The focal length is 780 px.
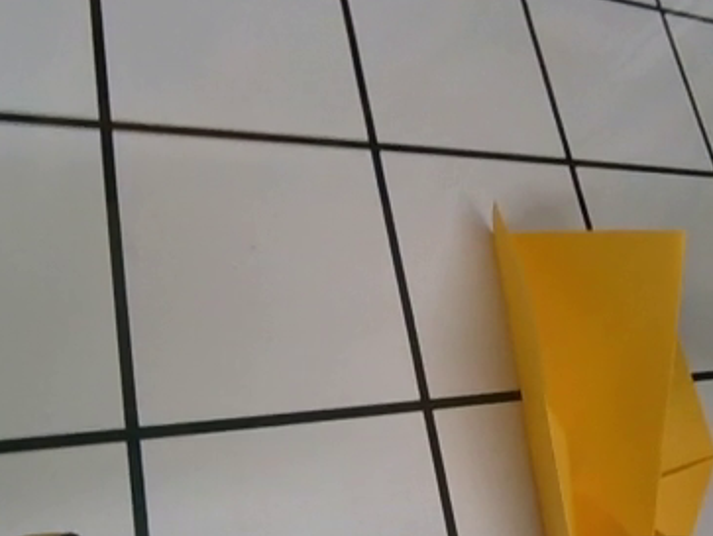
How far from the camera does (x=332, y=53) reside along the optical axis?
306 mm

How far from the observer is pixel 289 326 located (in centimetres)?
25.4

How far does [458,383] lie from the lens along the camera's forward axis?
27.5 centimetres

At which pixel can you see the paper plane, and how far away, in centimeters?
(598, 403), 25.5 centimeters

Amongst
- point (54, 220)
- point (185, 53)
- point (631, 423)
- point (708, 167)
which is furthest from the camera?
point (708, 167)

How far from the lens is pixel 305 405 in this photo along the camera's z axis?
0.246 m

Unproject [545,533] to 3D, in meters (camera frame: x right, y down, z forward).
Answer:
(0.066, 0.093, 0.268)

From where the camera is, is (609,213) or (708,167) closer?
(609,213)

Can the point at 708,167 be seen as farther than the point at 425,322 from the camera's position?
Yes

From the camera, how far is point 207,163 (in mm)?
262

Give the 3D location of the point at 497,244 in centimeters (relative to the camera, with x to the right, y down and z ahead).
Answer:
(5.5, -0.9, 30.3)

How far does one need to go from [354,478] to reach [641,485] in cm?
9.3

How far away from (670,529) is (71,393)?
213 mm

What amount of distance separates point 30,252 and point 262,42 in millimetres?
120

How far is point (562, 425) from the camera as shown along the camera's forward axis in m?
0.257

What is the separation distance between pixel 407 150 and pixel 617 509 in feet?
0.494

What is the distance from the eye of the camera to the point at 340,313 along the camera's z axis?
0.264m

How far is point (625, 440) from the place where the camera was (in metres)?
0.253
